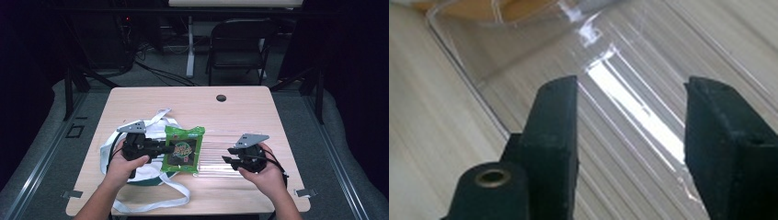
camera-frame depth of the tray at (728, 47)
The tray at (728, 47) lies at roughly 11 inches from the camera.
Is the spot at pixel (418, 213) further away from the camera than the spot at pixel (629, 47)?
No.
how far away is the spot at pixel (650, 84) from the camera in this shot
The spot at pixel (650, 84) appears at a camera distance of 10 inches.
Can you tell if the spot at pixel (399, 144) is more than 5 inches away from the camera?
Yes.
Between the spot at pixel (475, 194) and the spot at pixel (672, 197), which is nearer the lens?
Between the spot at pixel (672, 197) and the spot at pixel (475, 194), the one that comes first in depth is the spot at pixel (475, 194).
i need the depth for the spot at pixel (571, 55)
Looking through the camera, the spot at pixel (571, 55) is about 11 inches away.
